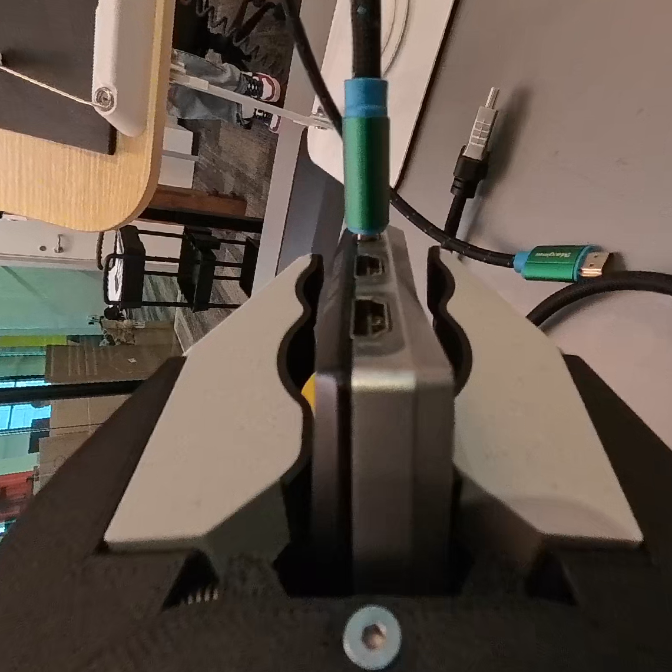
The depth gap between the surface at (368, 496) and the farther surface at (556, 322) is 151 millimetres.
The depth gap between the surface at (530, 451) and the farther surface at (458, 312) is 31 millimetres.
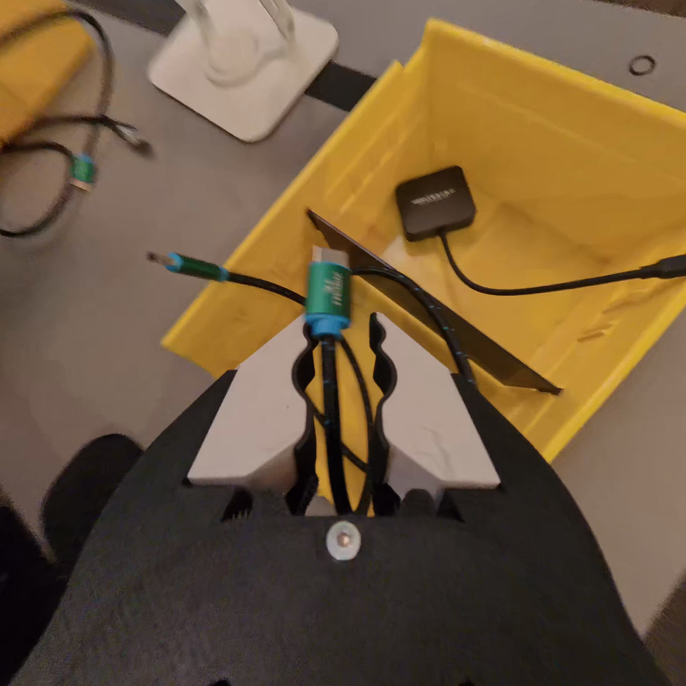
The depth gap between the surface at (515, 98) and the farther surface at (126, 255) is 163 millimetres.
